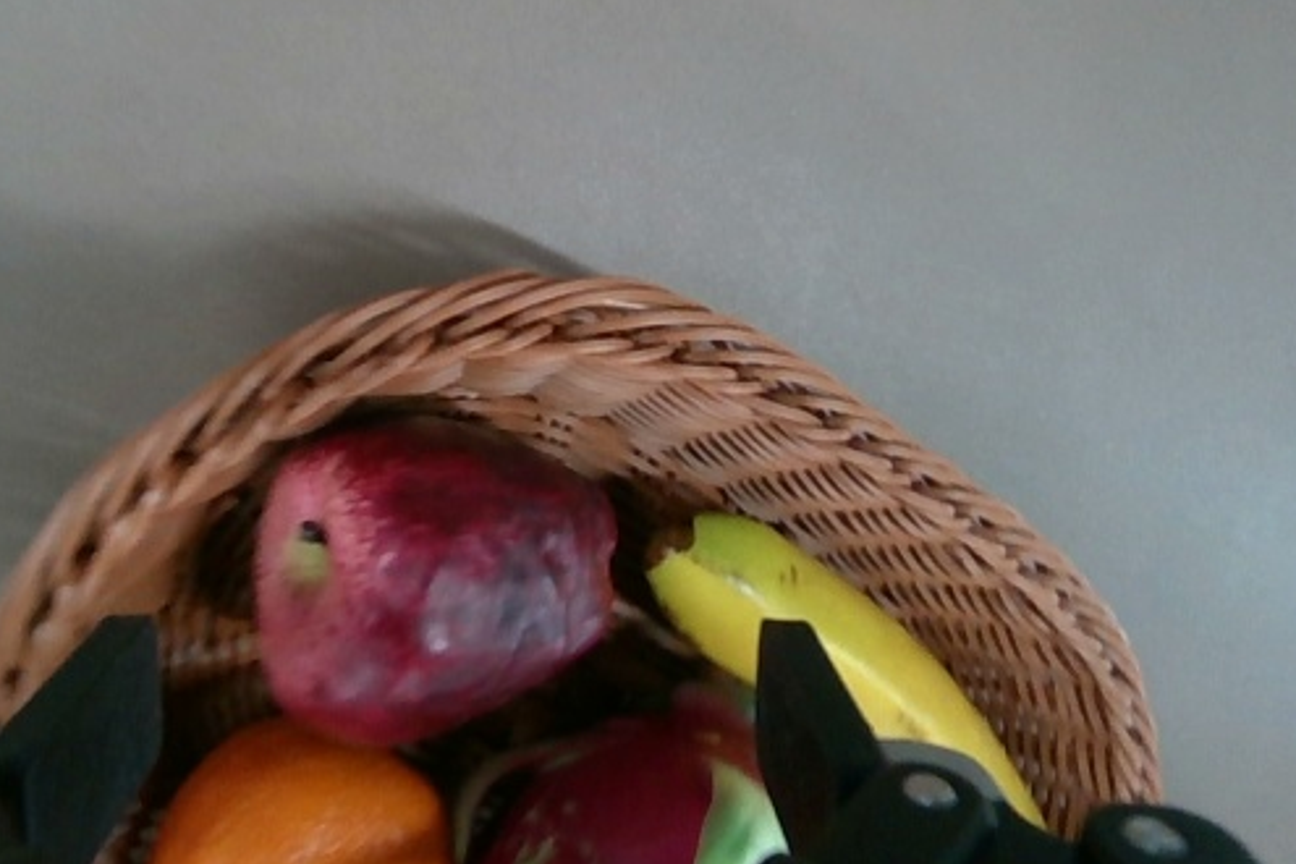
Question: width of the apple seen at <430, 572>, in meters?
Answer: I'd estimate 0.080 m.

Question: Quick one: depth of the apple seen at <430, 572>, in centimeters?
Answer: Depth: 20.6 cm.

